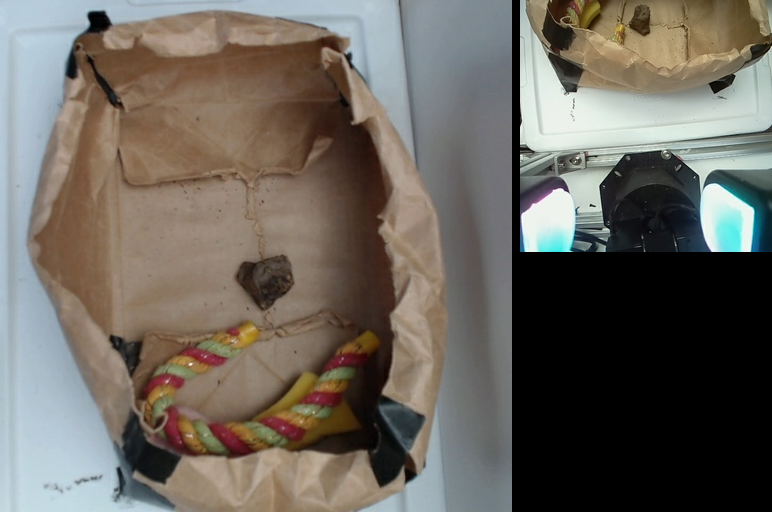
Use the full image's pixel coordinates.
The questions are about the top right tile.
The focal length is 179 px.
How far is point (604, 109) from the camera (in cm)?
27.7
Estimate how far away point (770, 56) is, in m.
0.270
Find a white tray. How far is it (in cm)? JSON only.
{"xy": [645, 119], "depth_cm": 27.4}
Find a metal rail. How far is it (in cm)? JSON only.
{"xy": [710, 146], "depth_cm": 26.9}
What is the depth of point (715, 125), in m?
0.268
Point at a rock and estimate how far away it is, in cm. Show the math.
Pixel: (640, 18)
Opposite edges: (639, 5), (639, 33)
Size in pixels = 33 - 5 = 28 px
Physical size ≈ 3.9 cm
Distance from the camera = focal length * physical size / size in pixels = 179 * 3.9 / 28 = 24.9 cm
